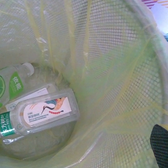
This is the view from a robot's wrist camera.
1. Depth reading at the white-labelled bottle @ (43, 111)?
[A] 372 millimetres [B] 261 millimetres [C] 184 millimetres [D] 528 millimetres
B
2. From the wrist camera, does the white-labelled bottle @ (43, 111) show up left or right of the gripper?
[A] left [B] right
A
